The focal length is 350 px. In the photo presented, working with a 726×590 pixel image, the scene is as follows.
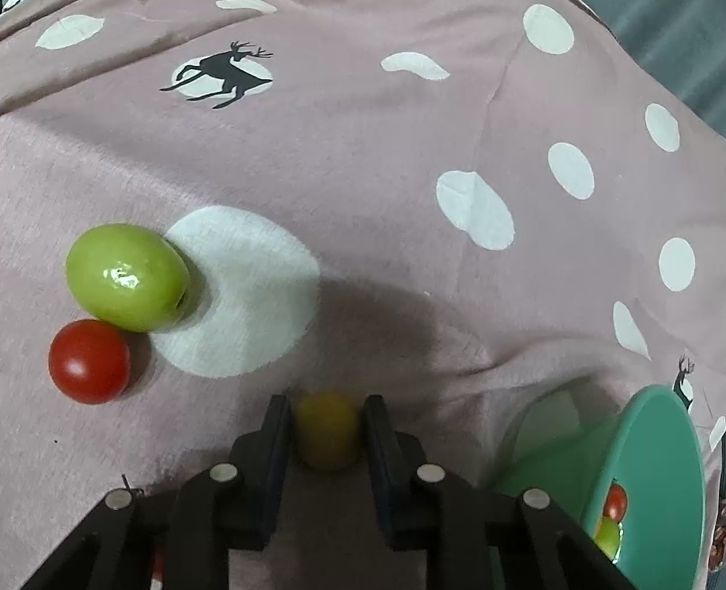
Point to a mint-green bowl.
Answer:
[671,460]

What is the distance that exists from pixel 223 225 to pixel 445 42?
1.141 ft

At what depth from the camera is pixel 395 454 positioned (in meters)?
0.09

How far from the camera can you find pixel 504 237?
22.7cm

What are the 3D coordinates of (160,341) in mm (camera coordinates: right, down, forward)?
(-75, 17, 114)

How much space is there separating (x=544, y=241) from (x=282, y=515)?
0.26 m

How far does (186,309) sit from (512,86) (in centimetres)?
38.6

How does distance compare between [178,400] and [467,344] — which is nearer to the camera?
[178,400]

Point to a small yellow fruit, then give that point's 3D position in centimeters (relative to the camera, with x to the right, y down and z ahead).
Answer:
(328, 432), at (-1.1, 4.4, 10.6)

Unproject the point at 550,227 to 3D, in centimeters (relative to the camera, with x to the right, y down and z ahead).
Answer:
(16.1, -5.9, 26.6)

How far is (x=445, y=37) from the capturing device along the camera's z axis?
0.30 metres

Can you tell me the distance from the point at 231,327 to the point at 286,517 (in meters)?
0.07

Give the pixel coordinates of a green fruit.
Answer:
(607, 538)

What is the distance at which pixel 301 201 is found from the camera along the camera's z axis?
16.5 centimetres

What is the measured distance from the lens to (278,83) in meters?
0.21

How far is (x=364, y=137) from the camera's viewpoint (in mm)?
212

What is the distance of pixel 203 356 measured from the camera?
0.12 meters

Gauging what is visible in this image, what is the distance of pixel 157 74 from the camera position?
0.17 metres

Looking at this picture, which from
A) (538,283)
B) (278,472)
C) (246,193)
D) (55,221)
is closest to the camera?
(278,472)

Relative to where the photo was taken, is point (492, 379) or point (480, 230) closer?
point (492, 379)
